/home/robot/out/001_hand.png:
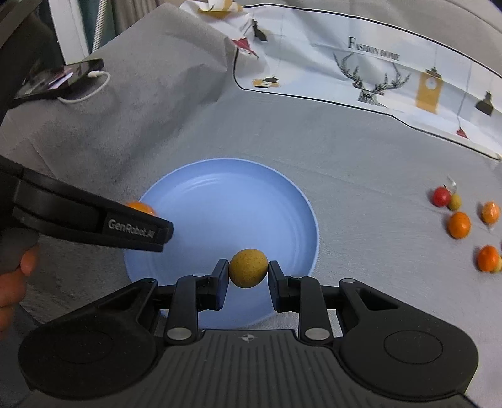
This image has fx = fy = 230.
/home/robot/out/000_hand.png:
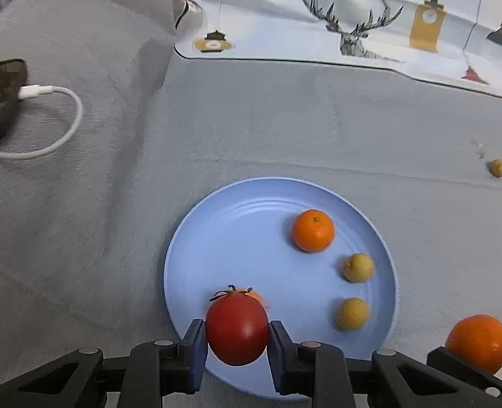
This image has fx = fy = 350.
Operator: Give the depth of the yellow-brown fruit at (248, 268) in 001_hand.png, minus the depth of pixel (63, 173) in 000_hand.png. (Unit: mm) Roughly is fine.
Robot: -85 mm.
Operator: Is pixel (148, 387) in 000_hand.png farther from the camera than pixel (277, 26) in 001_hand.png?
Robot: No.
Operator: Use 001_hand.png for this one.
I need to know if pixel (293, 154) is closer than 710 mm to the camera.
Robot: Yes.
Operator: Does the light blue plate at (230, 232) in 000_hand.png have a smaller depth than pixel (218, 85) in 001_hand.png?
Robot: Yes.
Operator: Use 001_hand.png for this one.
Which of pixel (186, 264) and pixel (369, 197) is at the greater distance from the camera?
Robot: Pixel (369, 197).
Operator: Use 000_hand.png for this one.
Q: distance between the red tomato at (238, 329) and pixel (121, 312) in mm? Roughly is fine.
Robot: 155 mm.
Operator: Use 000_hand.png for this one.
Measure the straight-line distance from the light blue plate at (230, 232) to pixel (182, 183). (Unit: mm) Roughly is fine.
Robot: 75 mm.
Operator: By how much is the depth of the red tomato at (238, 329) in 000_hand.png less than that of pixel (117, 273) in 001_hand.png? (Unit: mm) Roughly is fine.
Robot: 88 mm.
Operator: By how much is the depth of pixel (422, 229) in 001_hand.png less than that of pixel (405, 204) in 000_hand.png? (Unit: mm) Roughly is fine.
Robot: 117 mm.
